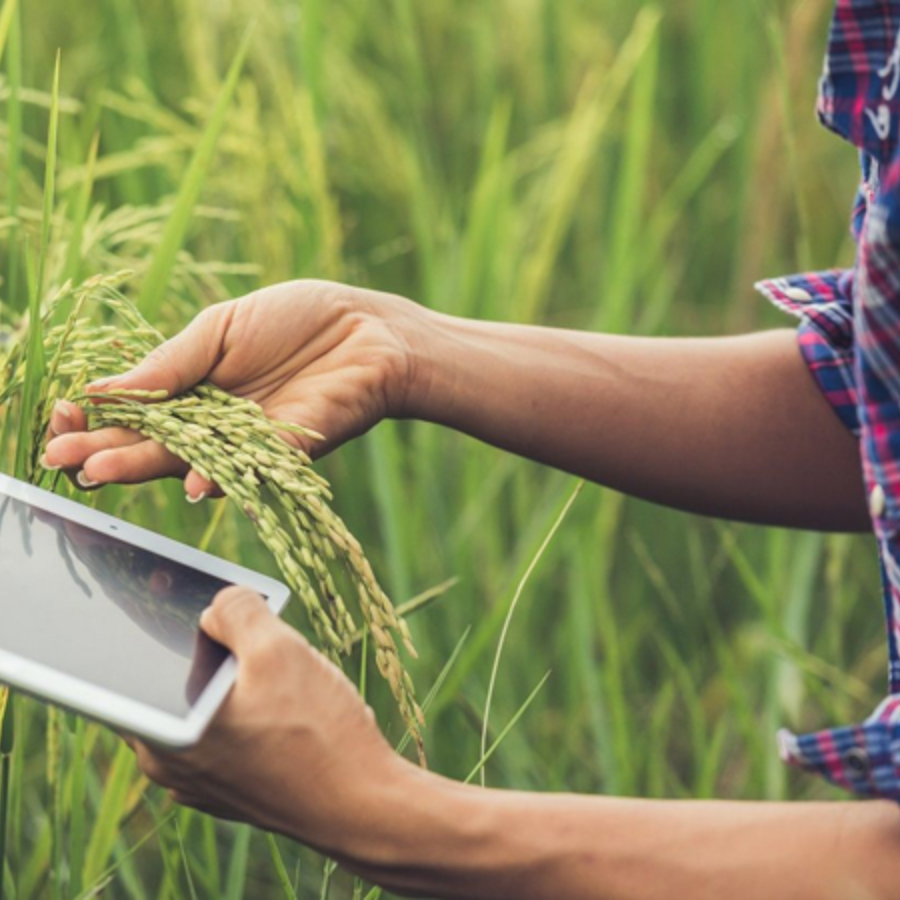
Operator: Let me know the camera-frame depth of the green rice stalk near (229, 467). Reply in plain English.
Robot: The camera depth at the green rice stalk near (229, 467) is 99.9 cm.
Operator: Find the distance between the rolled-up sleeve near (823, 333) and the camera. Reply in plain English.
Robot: As far as I can tell, the rolled-up sleeve near (823, 333) is 117.0 cm from the camera.
